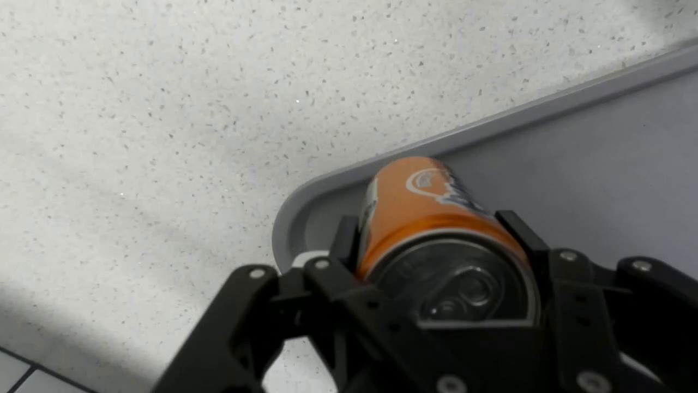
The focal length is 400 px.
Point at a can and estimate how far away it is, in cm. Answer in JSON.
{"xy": [442, 257], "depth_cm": 12.7}
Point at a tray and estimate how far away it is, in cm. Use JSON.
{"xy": [580, 160], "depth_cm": 24.7}
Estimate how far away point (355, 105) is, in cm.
24.3
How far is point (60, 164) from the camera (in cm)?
27.1
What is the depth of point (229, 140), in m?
0.26
